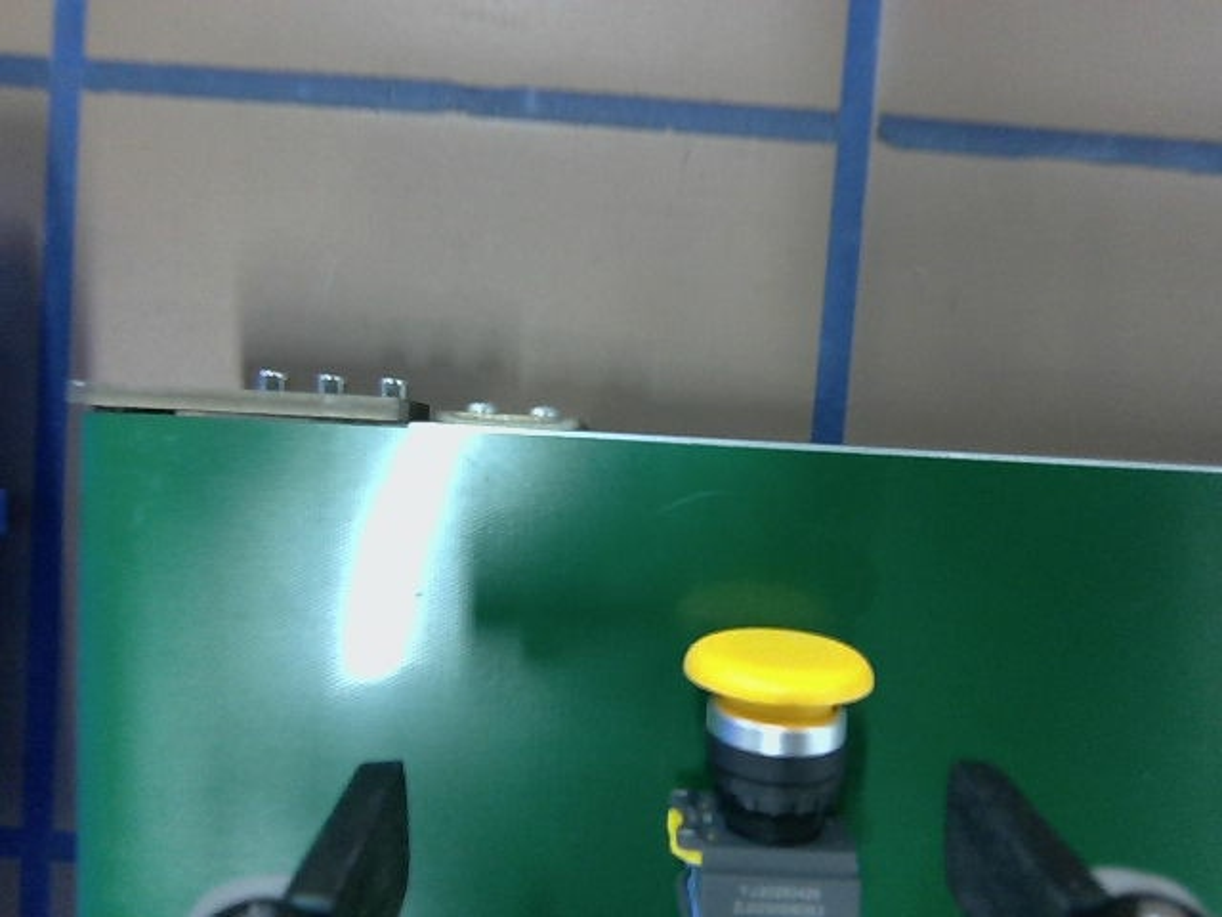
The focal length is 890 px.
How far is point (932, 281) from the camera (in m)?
0.271
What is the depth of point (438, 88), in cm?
26.9
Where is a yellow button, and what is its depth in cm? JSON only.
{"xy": [778, 677], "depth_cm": 19.7}
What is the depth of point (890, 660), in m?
0.209
